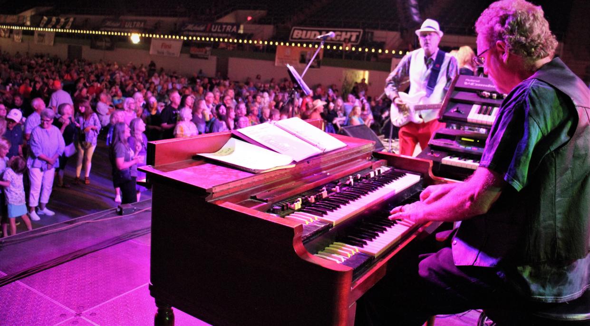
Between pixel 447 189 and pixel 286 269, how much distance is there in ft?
2.73

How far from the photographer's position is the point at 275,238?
1925mm

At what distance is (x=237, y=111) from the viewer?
9516 millimetres

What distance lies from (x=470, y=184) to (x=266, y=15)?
2613cm

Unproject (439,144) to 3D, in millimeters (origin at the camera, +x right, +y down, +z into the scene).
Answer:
(1321, -165, 4371)

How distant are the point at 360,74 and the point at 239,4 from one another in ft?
36.0

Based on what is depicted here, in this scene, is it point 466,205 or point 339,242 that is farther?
point 339,242

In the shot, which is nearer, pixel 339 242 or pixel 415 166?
pixel 339 242

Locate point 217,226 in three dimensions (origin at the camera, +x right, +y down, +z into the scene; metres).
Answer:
(-0.34, 0.28, 2.11)

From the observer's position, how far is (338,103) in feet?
40.7

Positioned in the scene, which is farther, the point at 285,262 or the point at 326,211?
the point at 326,211

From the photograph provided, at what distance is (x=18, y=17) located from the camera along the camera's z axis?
33562mm

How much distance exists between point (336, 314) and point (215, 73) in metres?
25.4

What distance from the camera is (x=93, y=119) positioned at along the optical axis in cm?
827

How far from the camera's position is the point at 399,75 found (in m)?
5.48

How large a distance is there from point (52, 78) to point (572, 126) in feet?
48.5

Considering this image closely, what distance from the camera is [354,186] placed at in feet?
9.26

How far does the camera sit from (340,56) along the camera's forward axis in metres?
21.8

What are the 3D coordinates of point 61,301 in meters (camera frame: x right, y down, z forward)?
(-1.55, 0.91, 3.17)

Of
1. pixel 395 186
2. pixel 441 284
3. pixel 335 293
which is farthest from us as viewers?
pixel 395 186

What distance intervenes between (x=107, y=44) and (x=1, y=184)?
28682 mm

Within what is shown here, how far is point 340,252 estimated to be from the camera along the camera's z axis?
7.17 ft

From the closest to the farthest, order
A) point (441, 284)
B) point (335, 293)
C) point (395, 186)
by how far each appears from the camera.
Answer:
point (335, 293)
point (441, 284)
point (395, 186)
